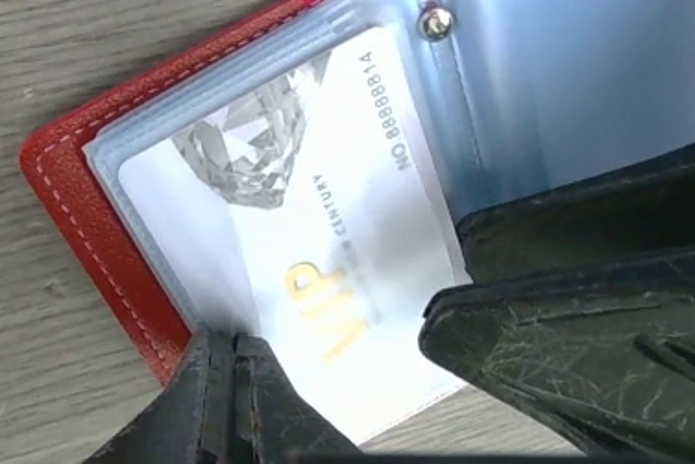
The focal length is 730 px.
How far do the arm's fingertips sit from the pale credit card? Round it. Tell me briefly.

3 cm in a straight line.

